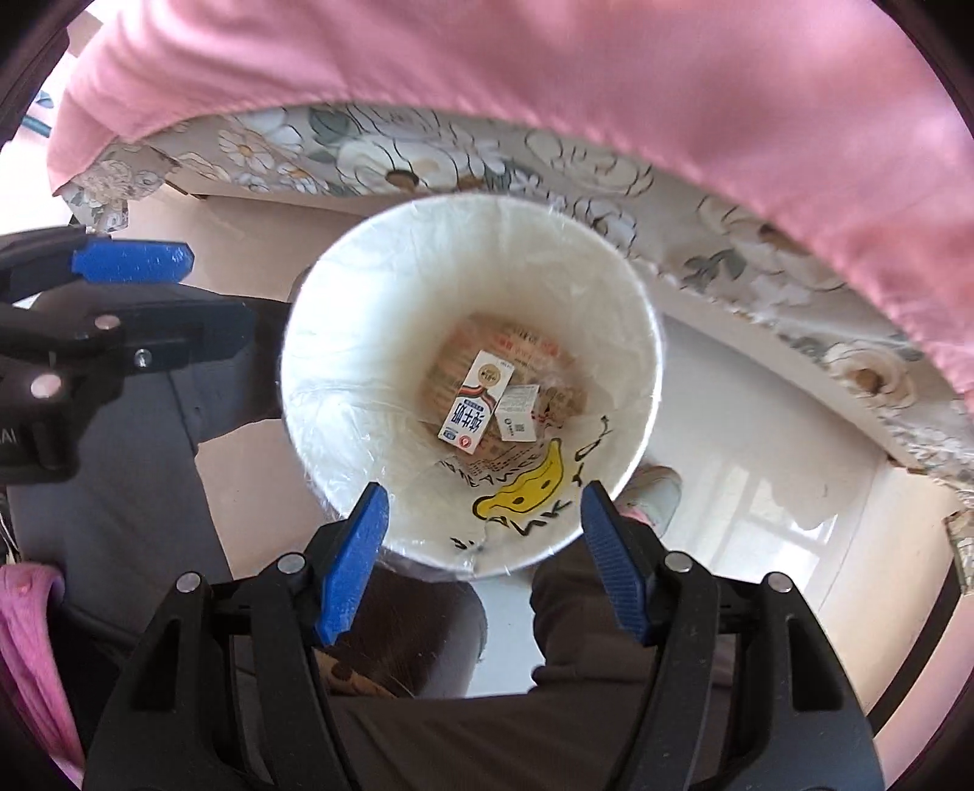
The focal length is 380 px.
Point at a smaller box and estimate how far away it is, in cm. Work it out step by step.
Position in the image: (518, 414)
Endpoints: (514, 442), (518, 385)
Apparent size = sqrt((518 - 514)^2 + (442 - 385)^2) = 57 px
Physical size ≈ 6.7 cm
Depth = focal length * physical size / apparent size = 380 * 6.7 / 57 = 44.7 cm
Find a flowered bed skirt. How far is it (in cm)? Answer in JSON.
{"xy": [427, 159], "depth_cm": 21.0}
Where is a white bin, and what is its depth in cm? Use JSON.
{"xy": [341, 341], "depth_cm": 29.5}
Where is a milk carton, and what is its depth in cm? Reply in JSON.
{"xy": [475, 402], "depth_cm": 45.1}
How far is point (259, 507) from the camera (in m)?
0.599
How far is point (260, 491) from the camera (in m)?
0.600
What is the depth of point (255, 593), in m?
0.060
